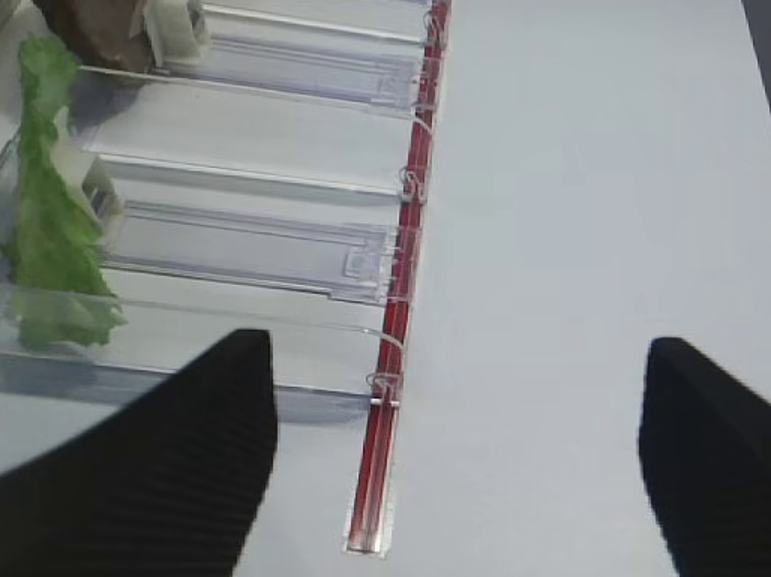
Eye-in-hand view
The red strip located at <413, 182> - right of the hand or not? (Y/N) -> N.
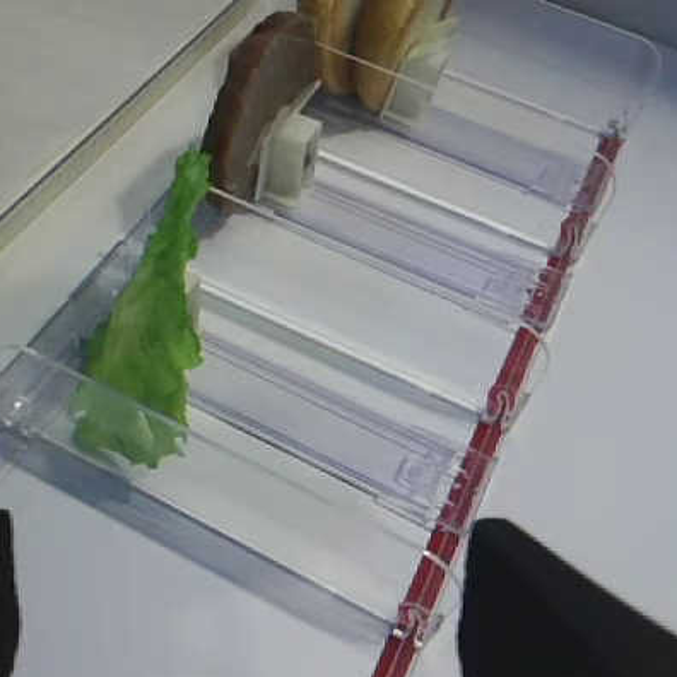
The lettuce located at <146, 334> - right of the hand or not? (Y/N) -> N.
